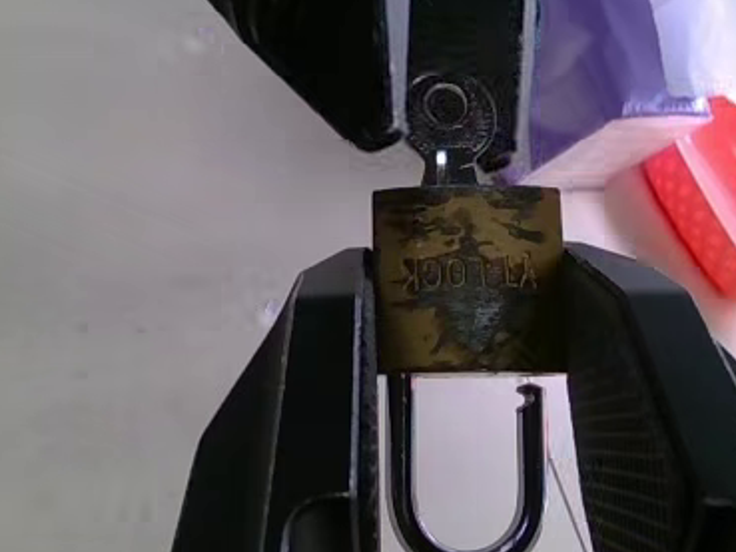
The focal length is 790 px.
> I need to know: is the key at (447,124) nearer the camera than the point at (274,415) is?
No
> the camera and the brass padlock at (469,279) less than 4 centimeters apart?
No
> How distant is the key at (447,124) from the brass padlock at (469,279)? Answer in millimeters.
24
